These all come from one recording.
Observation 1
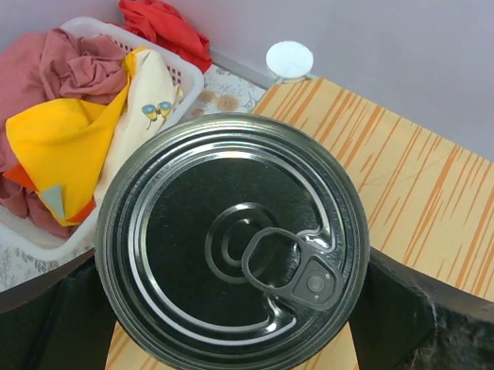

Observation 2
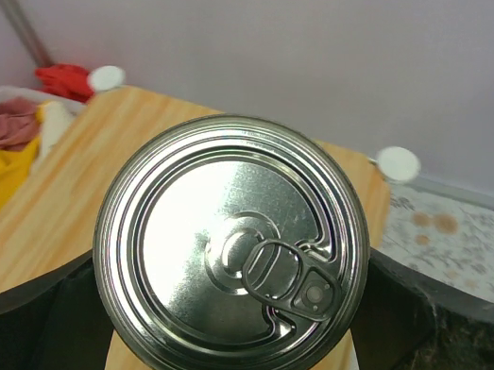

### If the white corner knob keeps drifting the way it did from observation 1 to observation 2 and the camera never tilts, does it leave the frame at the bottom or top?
bottom

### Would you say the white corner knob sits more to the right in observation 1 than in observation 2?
no

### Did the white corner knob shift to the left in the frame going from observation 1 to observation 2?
no

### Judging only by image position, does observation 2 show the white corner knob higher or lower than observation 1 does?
lower

